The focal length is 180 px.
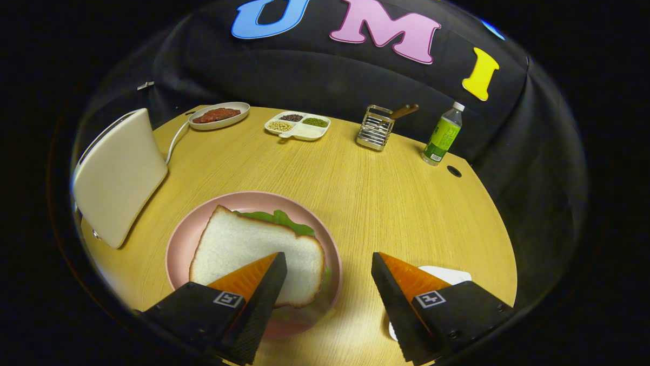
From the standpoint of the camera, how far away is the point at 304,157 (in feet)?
1.16

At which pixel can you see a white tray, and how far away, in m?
[450, 274], 0.179 m

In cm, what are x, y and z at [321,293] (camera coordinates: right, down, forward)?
(-0.5, 13.2, 15.1)

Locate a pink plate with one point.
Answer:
(179, 246)

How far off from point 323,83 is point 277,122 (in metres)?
0.24

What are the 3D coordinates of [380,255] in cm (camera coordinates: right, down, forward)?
(4.6, 6.9, 13.1)

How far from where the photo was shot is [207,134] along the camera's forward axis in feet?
1.23

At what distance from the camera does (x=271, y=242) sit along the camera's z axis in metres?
0.17

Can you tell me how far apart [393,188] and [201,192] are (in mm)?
345

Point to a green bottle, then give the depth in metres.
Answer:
[442, 135], 0.362 metres

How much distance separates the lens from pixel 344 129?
0.49 meters

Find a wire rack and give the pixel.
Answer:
[376,129]

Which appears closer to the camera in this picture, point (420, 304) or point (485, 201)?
point (420, 304)

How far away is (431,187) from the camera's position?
0.34 m

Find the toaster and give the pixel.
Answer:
(117, 176)

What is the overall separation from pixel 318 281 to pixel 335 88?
23.27 inches

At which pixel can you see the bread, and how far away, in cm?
(242,246), 16.3 cm

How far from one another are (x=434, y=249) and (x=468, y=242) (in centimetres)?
9.8

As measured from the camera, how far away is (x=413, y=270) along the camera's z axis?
0.331 ft

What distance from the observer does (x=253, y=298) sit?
0.245 feet

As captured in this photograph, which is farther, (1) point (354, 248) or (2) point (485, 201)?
(2) point (485, 201)

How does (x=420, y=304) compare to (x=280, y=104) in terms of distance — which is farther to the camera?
(x=280, y=104)

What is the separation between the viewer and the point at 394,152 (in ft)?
1.41
